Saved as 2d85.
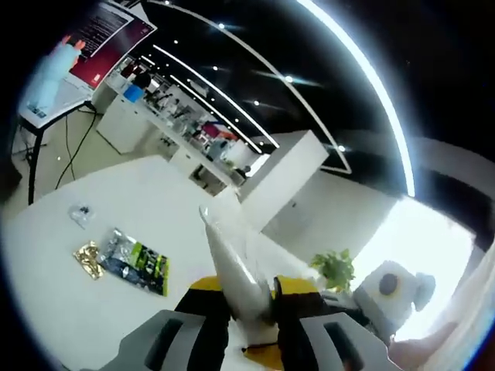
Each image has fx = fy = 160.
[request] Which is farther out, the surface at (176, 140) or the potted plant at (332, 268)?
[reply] The surface at (176, 140) is the farther one.
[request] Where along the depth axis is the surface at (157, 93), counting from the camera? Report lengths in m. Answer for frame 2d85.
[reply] Its depth is about 3.77 m.
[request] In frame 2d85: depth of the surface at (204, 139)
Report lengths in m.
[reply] About 4.33 m.
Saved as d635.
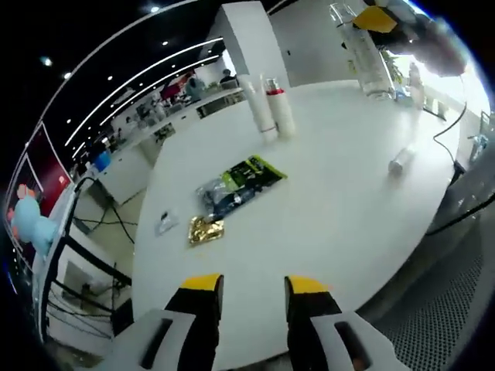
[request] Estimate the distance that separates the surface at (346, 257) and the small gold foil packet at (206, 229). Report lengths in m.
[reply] Roughly 0.21 m in a straight line.
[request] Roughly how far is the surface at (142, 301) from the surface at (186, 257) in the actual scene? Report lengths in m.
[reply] About 0.12 m.
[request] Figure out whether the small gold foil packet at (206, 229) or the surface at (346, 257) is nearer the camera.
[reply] Going with the surface at (346, 257).
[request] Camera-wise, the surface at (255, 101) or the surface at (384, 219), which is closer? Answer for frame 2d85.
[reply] The surface at (384, 219) is the nearer one.
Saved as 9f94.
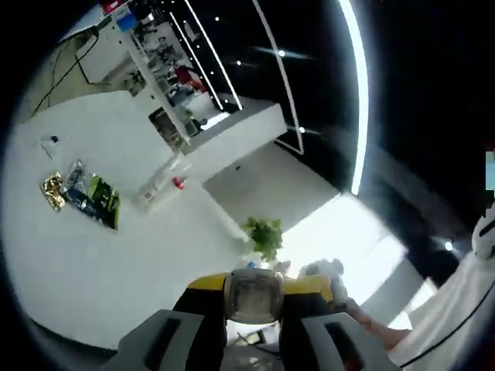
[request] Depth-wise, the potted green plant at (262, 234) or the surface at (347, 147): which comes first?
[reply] The potted green plant at (262, 234) sits closer.
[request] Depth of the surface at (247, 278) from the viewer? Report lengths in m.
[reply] Close to 0.09 m.
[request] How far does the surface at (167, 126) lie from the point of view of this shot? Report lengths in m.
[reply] 2.60 m, roughly.
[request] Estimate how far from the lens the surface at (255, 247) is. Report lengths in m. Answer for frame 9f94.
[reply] Roughly 1.22 m.
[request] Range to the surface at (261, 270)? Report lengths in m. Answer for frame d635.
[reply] Looks like 0.18 m.
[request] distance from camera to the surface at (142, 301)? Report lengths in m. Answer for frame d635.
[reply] Looks like 0.18 m.
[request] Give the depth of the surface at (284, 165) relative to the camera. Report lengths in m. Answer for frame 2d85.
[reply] Close to 2.80 m.
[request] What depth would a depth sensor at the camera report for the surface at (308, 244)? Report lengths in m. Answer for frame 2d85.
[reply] About 2.88 m from the camera.
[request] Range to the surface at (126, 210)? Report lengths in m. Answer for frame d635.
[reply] The depth is 2.06 m.
